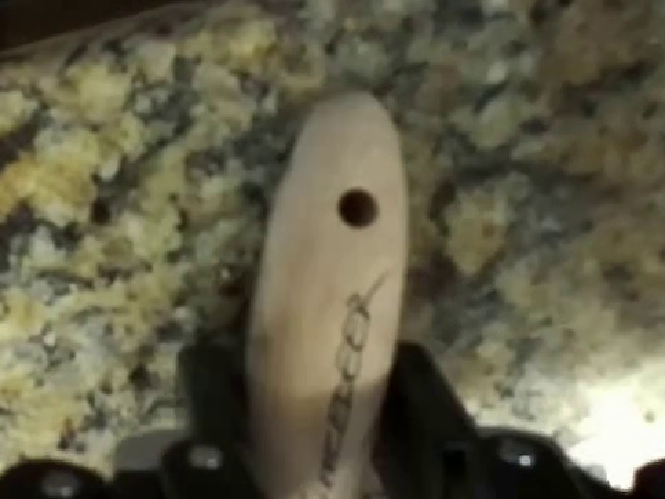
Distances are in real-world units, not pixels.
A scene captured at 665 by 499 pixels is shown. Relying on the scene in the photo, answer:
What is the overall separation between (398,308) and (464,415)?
0.022 metres

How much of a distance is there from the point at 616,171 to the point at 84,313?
95mm

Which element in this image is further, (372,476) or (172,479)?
(372,476)

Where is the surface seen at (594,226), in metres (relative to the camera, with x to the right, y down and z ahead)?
(0.044, -0.003, 0.187)

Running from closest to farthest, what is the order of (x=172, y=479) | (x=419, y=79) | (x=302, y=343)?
(x=172, y=479) < (x=302, y=343) < (x=419, y=79)

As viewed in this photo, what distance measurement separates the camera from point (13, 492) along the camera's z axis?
111 millimetres

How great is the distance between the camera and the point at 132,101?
0.174 metres

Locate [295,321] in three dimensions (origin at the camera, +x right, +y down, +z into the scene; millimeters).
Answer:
(-6, 11, 157)

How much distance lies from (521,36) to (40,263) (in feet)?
0.300

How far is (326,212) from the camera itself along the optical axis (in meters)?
0.159

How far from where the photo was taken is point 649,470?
0.441ft

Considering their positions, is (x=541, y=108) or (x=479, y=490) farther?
(x=541, y=108)

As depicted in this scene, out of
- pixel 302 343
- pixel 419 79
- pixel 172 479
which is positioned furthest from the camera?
pixel 419 79

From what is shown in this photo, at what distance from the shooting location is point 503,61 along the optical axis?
0.186 metres

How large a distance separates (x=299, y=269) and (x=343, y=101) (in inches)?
1.22

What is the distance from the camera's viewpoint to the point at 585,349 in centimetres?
18.6

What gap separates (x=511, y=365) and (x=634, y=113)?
4.8cm

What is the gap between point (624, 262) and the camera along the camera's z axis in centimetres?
18.8

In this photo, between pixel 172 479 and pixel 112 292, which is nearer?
pixel 172 479

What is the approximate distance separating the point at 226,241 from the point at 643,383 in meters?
0.076

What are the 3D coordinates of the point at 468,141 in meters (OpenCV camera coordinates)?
(0.022, -0.018, 0.184)

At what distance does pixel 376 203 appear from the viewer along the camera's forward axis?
0.530ft

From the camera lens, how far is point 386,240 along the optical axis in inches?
6.34
